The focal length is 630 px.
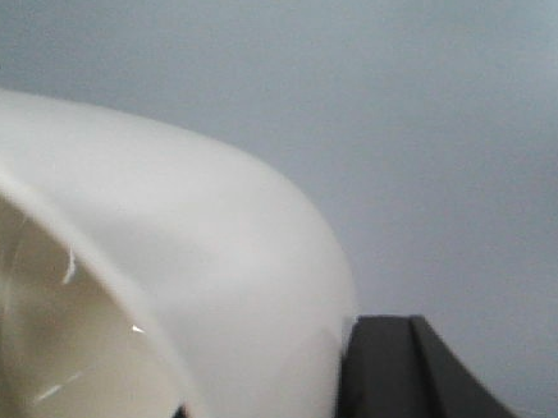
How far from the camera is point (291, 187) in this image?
134 millimetres

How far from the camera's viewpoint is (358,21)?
1.632 meters

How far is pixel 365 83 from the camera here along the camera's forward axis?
1500mm

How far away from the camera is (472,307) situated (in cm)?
114.5

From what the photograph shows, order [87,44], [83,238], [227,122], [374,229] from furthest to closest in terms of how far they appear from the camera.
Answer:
[87,44], [227,122], [374,229], [83,238]

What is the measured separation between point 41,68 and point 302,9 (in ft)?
2.270

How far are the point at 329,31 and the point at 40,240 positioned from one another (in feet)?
5.080

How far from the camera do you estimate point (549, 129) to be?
1351 millimetres

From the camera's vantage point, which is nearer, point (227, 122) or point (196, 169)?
point (196, 169)

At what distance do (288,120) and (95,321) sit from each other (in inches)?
52.03

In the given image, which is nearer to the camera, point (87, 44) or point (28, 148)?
point (28, 148)

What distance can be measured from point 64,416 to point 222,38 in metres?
1.577

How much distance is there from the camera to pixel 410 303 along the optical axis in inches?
45.89

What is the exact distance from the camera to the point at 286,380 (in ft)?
0.285

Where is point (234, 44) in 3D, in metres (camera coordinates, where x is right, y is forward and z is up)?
(-0.113, 1.636, 0.428)

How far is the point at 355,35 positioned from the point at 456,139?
1.388 ft

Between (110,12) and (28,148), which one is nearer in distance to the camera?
(28,148)

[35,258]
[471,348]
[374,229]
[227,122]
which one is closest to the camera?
[35,258]

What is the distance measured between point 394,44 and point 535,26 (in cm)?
35.3

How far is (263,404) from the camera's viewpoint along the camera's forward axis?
0.081 metres

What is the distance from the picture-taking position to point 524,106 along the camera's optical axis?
4.585ft

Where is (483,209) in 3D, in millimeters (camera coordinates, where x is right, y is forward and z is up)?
(412, 1259, 0)

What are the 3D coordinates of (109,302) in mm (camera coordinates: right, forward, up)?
(-41, 159, -23)
